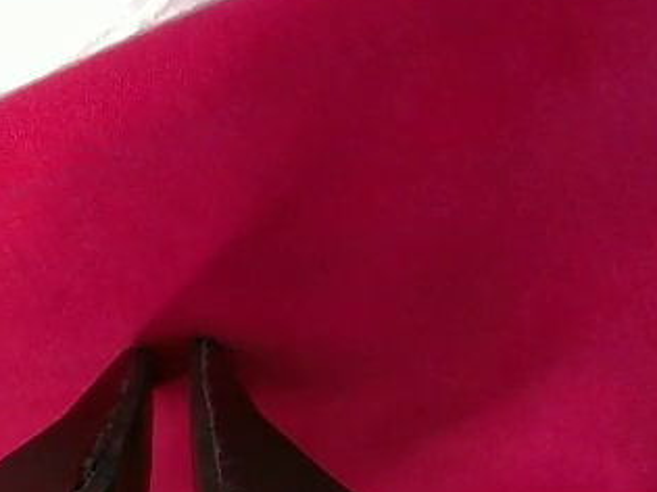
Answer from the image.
The z-distance from the camera to pixel x=313, y=124 is 5.2in.
Between pixel x=184, y=457 and pixel x=313, y=124, the distance is 2.7in.
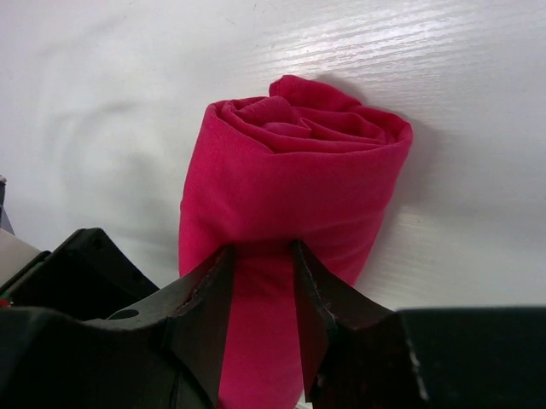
The z-distance from the camera to pixel x=153, y=254 is 13.1in.
Between pixel x=194, y=267 and pixel x=511, y=25, the distance is 6.2in.
